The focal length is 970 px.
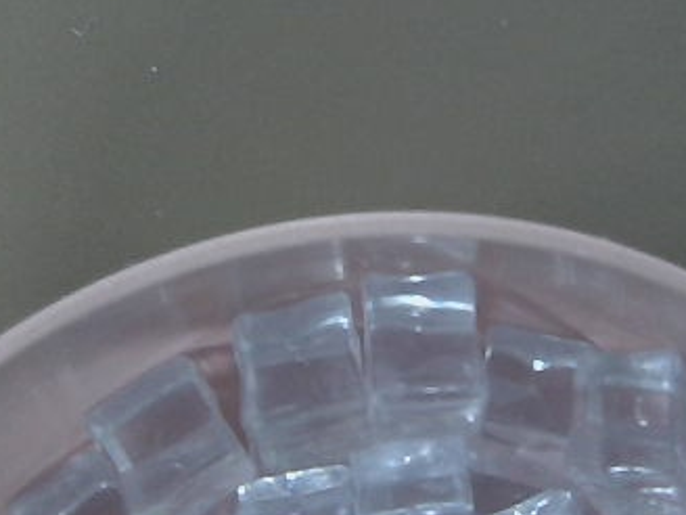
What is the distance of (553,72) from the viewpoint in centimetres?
23.5

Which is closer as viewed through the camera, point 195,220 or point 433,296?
point 433,296

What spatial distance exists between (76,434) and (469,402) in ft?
0.230

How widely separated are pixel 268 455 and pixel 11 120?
0.351ft

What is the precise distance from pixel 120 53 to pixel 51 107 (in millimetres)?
20

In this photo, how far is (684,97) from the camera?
236 mm

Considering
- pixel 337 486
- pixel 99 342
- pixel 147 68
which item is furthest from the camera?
pixel 147 68

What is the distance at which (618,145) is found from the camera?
9.27 inches

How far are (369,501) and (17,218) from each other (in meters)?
0.109

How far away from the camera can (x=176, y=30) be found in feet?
0.761

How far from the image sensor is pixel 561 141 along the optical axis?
0.235m

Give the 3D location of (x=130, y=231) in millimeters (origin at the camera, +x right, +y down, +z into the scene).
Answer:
(-50, -6, 233)

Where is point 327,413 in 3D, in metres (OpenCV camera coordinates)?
(-0.003, 0.027, 0.175)

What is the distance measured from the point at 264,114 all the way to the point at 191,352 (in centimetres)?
7.6

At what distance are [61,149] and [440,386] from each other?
0.112m

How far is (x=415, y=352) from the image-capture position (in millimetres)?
170

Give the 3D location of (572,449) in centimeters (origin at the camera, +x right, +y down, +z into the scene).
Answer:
(4.2, 3.5, 17.9)

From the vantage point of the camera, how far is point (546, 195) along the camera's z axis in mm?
235

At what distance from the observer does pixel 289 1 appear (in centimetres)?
23.3

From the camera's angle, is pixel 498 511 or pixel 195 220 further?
pixel 195 220

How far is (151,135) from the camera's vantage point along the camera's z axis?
0.233 meters

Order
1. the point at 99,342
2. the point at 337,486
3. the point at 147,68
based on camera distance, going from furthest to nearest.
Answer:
the point at 147,68, the point at 337,486, the point at 99,342

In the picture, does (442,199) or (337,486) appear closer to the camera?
(337,486)
